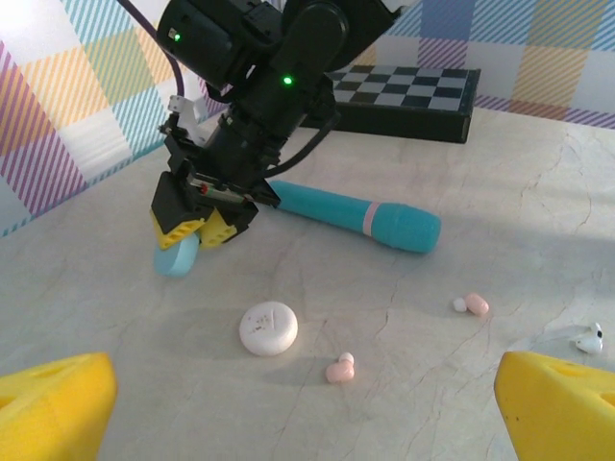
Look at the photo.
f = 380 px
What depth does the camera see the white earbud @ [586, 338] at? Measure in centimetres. 29.0
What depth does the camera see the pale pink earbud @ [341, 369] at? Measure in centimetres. 29.0
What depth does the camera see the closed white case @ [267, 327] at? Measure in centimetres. 31.2
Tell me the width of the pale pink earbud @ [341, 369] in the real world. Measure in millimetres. 21
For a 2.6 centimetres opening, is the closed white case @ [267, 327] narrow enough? Nope
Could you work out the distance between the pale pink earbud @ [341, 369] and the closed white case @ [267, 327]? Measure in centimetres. 6.8
